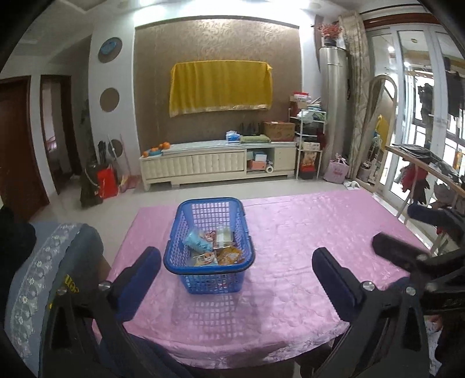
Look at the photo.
Input: What does the basket measure across?
Output: Roughly 17.5 centimeters.
Input: What's the depth of the basket in this frame?
Output: It's about 28.2 centimeters away.
